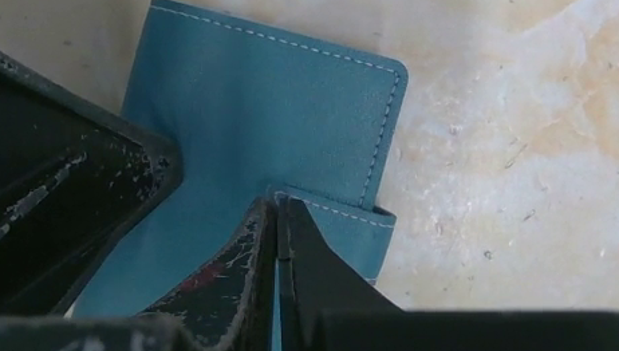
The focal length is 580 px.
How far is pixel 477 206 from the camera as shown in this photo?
0.598 feet

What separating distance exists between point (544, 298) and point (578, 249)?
0.019 metres

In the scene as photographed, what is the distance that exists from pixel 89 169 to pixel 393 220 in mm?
83

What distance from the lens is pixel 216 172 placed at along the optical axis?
6.38 inches

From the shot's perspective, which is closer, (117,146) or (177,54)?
(117,146)

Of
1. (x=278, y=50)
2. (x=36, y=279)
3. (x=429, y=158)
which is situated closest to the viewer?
(x=36, y=279)

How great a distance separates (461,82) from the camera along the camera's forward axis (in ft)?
0.578

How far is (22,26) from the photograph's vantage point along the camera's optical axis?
0.543 feet

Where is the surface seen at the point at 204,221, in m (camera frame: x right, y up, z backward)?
(-0.030, -0.013, -0.165)

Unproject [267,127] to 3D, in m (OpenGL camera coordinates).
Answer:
(-0.012, 0.013, -0.159)

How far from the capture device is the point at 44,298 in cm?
11.7

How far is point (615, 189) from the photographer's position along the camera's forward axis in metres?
0.184

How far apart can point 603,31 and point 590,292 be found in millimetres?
82

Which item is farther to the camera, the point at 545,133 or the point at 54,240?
the point at 545,133

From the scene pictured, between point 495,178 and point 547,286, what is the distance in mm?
39

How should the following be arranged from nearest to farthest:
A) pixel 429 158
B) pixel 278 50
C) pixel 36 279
1. pixel 36 279
2. pixel 278 50
3. pixel 429 158

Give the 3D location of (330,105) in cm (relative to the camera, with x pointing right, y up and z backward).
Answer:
(0.6, 1.9, -15.7)

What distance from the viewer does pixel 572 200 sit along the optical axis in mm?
184

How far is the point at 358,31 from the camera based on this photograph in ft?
0.564

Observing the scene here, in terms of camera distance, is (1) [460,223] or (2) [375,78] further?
(1) [460,223]

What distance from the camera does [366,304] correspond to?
82 mm

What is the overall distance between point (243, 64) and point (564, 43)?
3.90 inches

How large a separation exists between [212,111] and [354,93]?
0.129 ft
